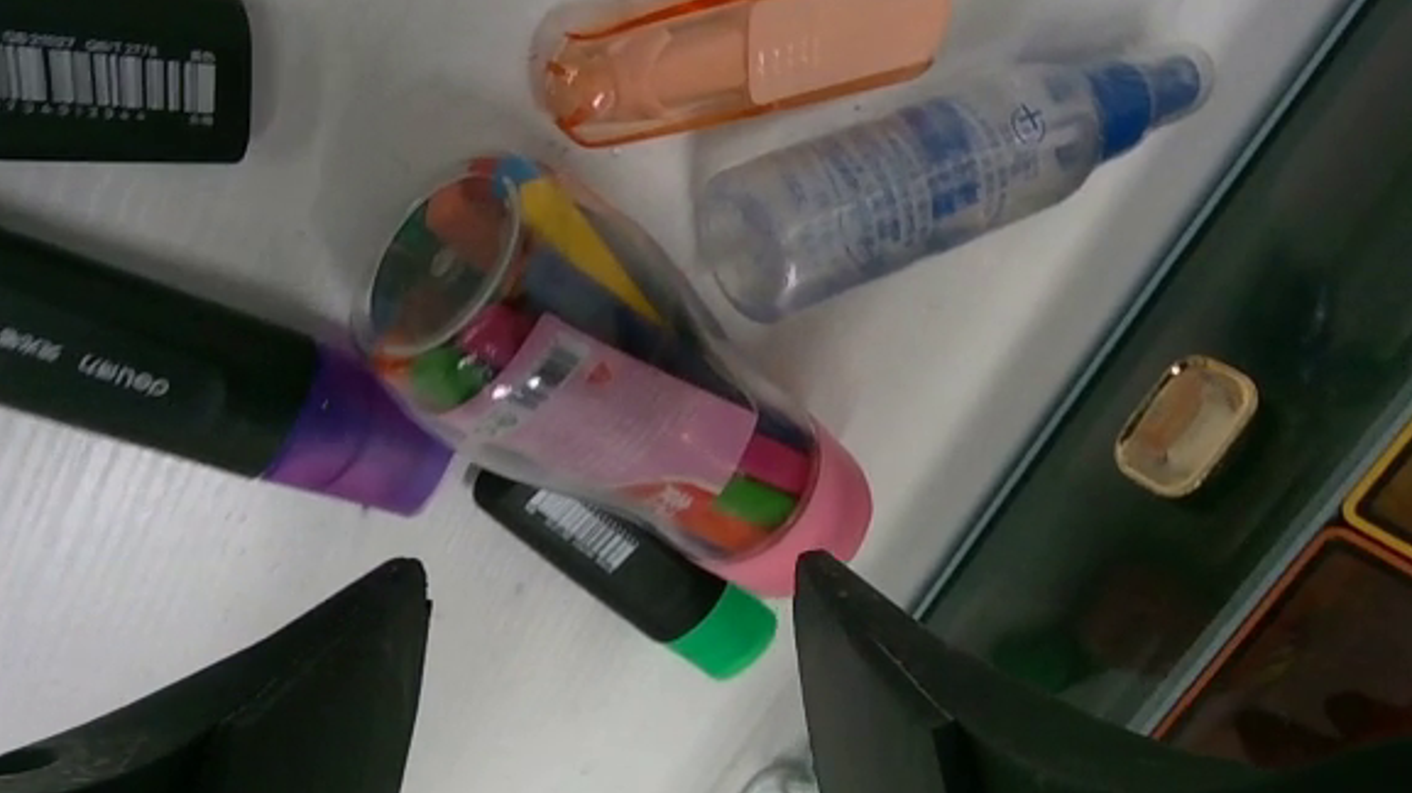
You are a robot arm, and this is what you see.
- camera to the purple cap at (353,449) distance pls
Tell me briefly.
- Roughly 16.9cm.
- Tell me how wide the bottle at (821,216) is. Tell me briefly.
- Approximately 2.8cm.
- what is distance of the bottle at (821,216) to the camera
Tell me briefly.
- Roughly 18.1cm from the viewpoint.
